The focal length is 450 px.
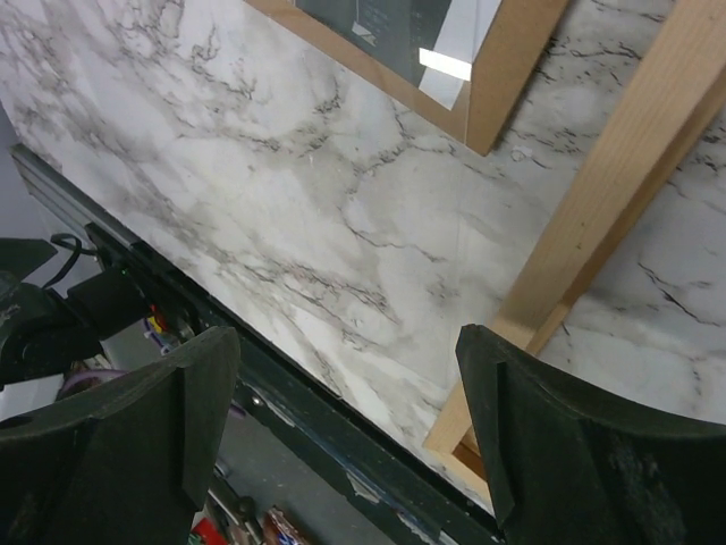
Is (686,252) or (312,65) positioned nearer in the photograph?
(686,252)

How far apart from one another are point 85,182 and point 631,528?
519mm

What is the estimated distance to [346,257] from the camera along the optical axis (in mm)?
231

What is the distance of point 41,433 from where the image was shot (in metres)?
0.063

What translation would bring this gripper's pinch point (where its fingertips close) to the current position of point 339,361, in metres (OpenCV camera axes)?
(-0.011, 0.037, 0.142)

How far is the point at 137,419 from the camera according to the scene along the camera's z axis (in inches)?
3.20

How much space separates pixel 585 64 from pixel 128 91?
0.285 metres

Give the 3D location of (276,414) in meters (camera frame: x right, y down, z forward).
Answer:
(-0.084, 0.131, 0.415)

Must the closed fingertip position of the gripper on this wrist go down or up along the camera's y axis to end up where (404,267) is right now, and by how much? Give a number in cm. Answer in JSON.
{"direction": "up", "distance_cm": 2.3}

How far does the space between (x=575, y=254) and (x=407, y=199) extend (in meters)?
0.076

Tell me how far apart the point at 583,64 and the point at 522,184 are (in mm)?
40

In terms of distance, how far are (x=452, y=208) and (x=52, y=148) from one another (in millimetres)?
473

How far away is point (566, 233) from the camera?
0.418 ft

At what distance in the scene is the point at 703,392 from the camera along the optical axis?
14.5 centimetres

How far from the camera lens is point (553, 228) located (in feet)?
0.425

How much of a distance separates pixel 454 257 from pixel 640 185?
0.083m

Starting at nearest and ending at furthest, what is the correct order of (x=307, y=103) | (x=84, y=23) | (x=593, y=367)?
1. (x=593, y=367)
2. (x=307, y=103)
3. (x=84, y=23)

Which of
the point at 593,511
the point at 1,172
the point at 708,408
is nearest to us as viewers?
the point at 593,511

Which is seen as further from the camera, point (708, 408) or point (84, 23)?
point (84, 23)

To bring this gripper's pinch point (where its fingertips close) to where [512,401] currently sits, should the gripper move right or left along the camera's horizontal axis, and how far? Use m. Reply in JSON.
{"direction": "right", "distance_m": 0.038}

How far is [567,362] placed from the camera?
0.174 meters

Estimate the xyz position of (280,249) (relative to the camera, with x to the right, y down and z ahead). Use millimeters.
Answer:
(-51, -16, 269)

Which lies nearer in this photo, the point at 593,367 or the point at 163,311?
the point at 593,367

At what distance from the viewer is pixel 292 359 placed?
0.348 metres

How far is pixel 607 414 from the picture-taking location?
0.237 ft

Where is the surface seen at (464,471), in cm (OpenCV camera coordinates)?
(5.0, 9.9, 22.4)

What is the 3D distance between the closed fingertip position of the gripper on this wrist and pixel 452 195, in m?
0.067
